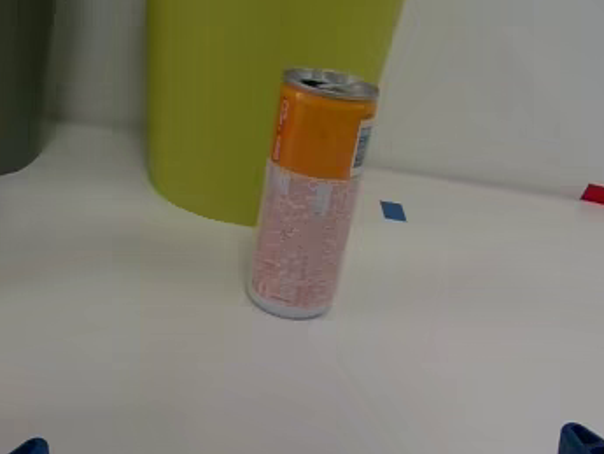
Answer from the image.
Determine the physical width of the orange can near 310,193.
About 5.1 centimeters.
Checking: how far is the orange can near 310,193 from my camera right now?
About 35.8 centimeters.
